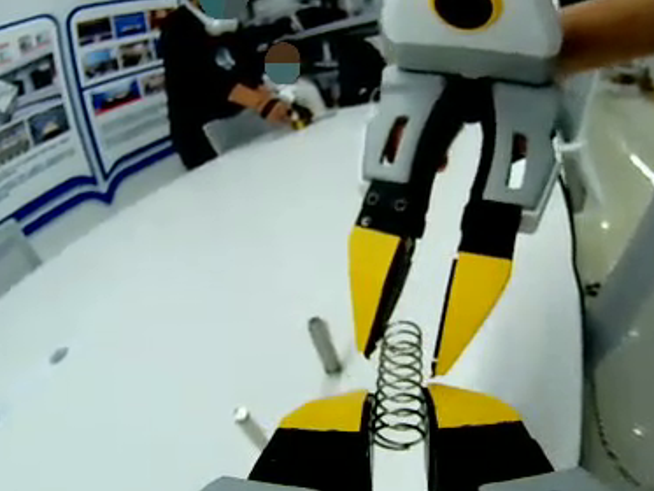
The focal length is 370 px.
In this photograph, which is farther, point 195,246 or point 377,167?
point 195,246

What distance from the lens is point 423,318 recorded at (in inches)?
13.25

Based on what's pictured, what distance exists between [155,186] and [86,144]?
58.9cm

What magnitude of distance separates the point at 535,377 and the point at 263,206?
59.5 cm

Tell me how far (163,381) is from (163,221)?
555 millimetres

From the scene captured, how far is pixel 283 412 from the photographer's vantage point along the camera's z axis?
0.924 feet

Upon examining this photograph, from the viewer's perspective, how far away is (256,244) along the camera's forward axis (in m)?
0.580

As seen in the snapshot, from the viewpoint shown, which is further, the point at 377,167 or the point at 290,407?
the point at 290,407

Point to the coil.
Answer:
[402, 386]

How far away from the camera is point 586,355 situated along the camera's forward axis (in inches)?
9.99

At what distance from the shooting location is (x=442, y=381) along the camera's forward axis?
26.6 centimetres

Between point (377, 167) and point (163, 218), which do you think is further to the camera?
point (163, 218)

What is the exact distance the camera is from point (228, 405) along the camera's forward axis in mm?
300

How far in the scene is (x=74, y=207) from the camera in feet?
6.030

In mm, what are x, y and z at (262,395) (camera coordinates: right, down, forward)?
(-60, 131, 305)

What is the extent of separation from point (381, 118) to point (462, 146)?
2.270ft

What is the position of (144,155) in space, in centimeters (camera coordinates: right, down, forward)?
(-123.6, -56.6, 222.0)

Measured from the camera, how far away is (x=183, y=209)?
86.7 cm
